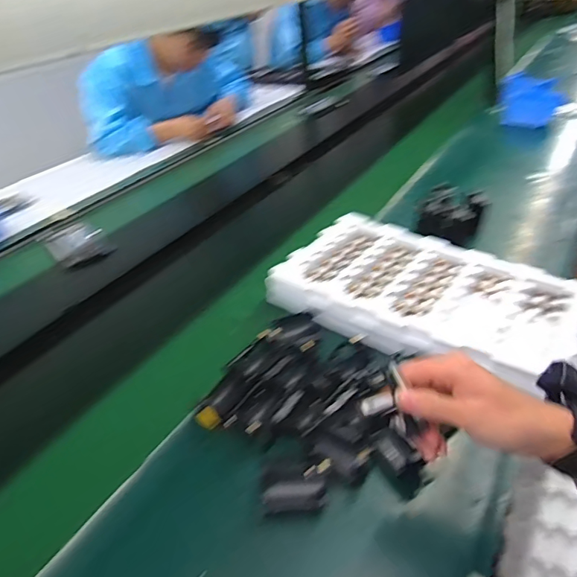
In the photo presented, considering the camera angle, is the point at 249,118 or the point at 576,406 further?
the point at 249,118

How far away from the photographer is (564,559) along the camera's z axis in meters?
0.818

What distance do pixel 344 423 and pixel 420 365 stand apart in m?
0.155

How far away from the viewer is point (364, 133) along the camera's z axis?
1.962 m

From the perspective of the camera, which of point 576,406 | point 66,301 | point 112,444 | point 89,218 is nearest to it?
point 576,406

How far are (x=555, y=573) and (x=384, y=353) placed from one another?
1.821 ft

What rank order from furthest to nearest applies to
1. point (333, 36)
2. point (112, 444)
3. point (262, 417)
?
point (333, 36) > point (112, 444) > point (262, 417)

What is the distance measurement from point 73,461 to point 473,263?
2.242 ft

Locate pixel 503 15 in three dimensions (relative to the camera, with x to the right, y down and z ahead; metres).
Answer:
(0.620, -0.787, 1.332)

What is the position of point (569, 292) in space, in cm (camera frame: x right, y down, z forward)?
(40.7, 0.6, 66.6)

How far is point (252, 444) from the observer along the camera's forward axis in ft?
1.758

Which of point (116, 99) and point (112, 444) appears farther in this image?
point (116, 99)

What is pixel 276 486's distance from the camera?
0.481 m

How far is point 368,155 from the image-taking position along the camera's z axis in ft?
6.547

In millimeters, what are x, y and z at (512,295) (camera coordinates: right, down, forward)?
(325, 10, 671)

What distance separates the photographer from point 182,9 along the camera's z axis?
444mm

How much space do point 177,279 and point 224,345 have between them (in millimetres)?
239

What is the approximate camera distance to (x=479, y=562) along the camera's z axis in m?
0.434

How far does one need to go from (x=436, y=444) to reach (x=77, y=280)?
2.458 feet

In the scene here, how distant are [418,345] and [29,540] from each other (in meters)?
0.558

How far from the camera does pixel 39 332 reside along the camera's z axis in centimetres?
76.4

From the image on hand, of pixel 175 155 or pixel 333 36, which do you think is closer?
pixel 175 155

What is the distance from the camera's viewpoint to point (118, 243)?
1.003 metres
